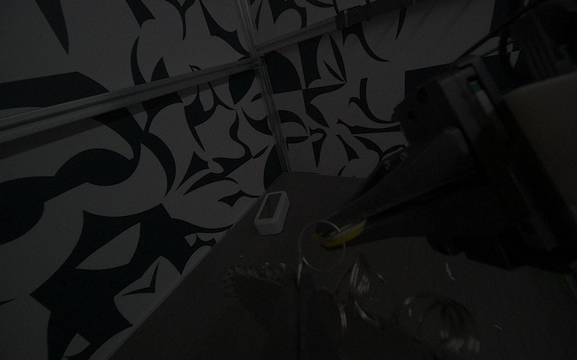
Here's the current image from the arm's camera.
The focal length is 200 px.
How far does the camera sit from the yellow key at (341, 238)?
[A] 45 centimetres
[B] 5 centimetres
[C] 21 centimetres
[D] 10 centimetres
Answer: [D]
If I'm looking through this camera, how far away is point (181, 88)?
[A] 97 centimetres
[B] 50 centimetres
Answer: [B]
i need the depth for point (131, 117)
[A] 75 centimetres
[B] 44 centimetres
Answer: [B]
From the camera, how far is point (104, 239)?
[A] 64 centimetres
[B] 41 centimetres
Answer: [B]
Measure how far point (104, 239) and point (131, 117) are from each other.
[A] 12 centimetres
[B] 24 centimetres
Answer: [B]
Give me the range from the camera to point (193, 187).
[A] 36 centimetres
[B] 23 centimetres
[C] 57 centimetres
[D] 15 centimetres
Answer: [C]
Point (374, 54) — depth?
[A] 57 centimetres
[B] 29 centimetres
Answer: [A]
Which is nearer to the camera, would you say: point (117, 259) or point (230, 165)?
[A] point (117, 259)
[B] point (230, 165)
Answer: [A]
